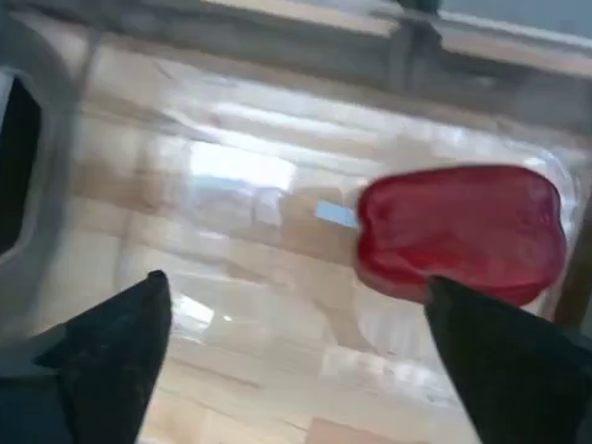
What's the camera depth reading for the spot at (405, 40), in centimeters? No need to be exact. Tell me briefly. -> Maybe 22 cm.
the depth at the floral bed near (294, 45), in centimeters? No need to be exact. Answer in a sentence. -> No floral bed in view, so I can't say.
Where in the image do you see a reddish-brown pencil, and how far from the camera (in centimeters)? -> This photo doesn't show any reddish-brown pencil.
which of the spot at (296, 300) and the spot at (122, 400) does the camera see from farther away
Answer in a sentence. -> The spot at (296, 300), it's more distant.
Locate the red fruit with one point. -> (461, 234)
